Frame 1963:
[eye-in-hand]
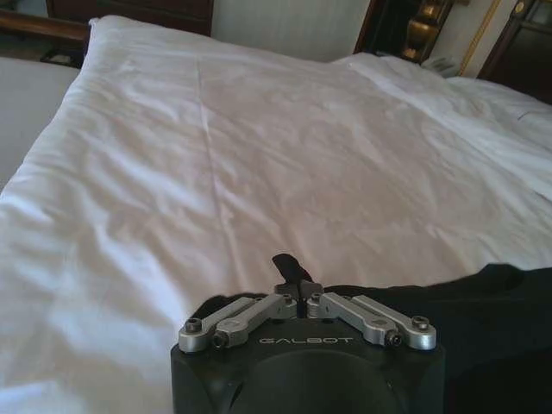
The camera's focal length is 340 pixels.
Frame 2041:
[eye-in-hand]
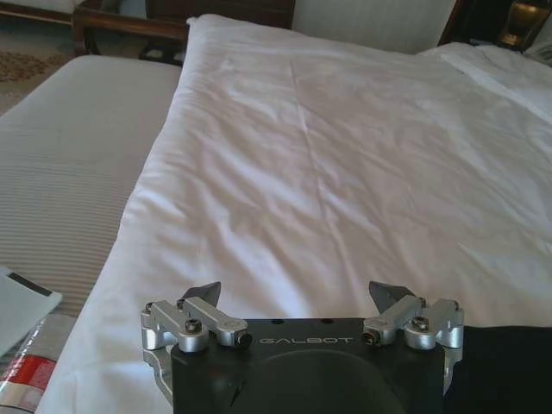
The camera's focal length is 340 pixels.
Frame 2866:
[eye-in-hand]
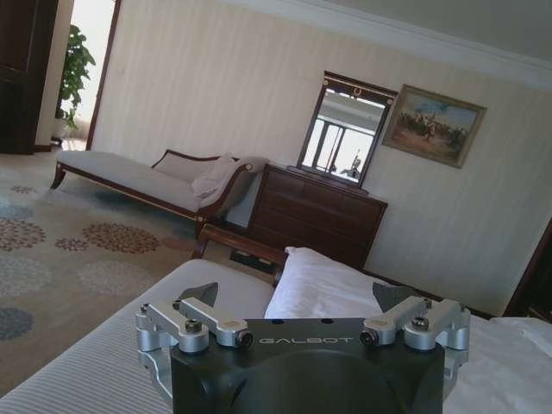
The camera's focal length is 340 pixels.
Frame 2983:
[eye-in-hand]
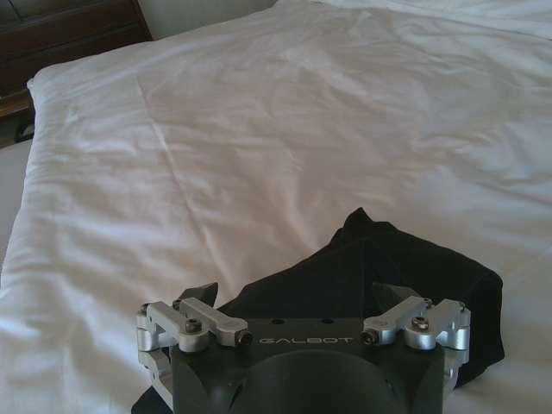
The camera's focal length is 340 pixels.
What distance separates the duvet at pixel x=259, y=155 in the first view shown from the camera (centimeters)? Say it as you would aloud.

Sixty-eight centimetres

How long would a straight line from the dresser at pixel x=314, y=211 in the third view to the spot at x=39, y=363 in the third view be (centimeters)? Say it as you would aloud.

Two hundred twenty-nine centimetres

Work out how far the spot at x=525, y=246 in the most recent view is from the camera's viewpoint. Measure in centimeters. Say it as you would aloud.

Thirty-seven centimetres

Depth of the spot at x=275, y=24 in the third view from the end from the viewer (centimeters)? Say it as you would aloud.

Two hundred seventy-five centimetres

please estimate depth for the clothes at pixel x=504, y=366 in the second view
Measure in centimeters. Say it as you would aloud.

Thirty-six centimetres

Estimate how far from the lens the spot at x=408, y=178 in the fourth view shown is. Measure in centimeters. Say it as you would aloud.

Forty-eight centimetres

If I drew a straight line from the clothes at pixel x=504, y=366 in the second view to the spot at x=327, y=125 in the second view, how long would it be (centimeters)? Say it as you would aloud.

Fifty-seven centimetres

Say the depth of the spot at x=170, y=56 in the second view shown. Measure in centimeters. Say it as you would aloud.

Two hundred sixty-eight centimetres

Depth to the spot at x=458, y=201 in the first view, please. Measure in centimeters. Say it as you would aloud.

Seventy-six centimetres

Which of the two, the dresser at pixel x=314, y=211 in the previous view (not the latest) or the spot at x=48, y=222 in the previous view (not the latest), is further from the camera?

The dresser at pixel x=314, y=211 in the previous view (not the latest)

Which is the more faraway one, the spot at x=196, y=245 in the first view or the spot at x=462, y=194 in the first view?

The spot at x=462, y=194 in the first view

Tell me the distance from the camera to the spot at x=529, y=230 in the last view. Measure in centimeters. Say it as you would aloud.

Thirty-nine centimetres

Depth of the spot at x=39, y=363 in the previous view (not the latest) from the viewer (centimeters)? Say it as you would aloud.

One hundred thirty-two centimetres

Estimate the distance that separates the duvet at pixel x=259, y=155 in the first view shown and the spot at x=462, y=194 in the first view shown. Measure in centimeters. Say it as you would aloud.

Forty-eight centimetres

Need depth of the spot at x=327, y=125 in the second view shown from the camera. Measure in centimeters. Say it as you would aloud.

Seventy-eight centimetres

